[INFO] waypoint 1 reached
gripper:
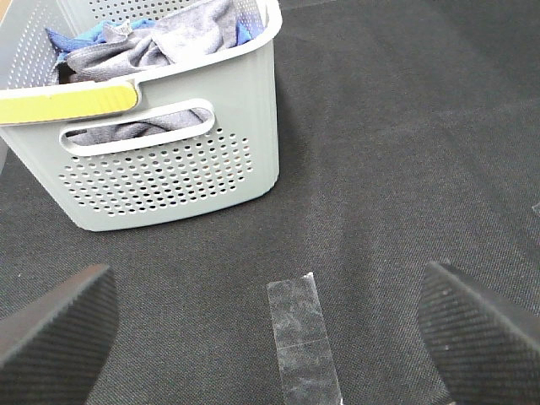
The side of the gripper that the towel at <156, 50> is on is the left.
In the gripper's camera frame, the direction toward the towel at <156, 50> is up.
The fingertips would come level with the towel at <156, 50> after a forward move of 40.0 centimetres.
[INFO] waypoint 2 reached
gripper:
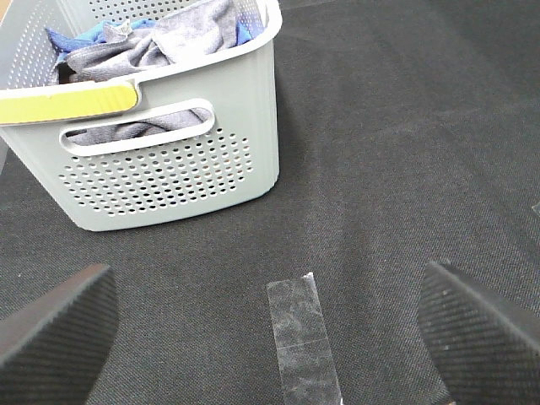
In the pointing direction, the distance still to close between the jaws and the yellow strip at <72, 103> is 19.7 centimetres.
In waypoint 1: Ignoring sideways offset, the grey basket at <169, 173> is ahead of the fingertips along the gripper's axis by 26.3 centimetres.
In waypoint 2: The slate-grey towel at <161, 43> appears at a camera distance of 48.0 centimetres.
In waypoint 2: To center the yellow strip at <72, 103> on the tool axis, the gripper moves 13.6 centimetres left and 2.1 centimetres up.
